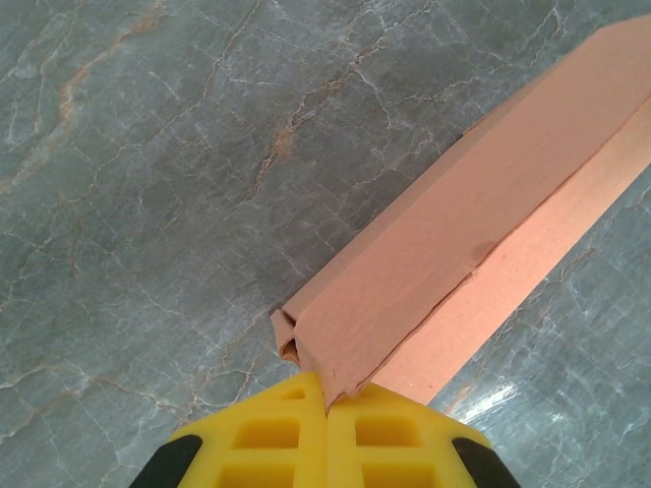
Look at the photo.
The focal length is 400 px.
Query: Can you tell how far the spot at [413, 72] is from the camera? Use a full sentence.
Result: The camera is separated from the spot at [413, 72] by 0.235 m.
Query: Depth check: which is nearer the camera, the spot at [444, 103] or the spot at [418, 421]? Use a full sentence.
Result: Between the spot at [444, 103] and the spot at [418, 421], the one closer to the camera is the spot at [418, 421].
Query: Checking: how far is the spot at [413, 72] from the spot at [418, 421]? Use a full sentence.
Result: A straight line from the spot at [413, 72] to the spot at [418, 421] would be 0.216 m long.
Query: how far away is the spot at [87, 212] from the spot at [27, 125]
Use a full sentence.
Result: The actual distance between the spot at [27, 125] and the spot at [87, 212] is close to 0.055 m.
Query: Find the depth of the spot at [243, 199]. Use a full sentence.
Result: Looking through the camera, the spot at [243, 199] is about 0.213 m away.
Query: Could you estimate how far the spot at [285, 36] is from the camera? Use a full sentence.
Result: In camera coordinates, the spot at [285, 36] has a depth of 0.228 m.
Query: distance from the spot at [285, 36] to the spot at [444, 103]? Use a full sentence.
Result: Between the spot at [285, 36] and the spot at [444, 103], the distance is 0.100 m.
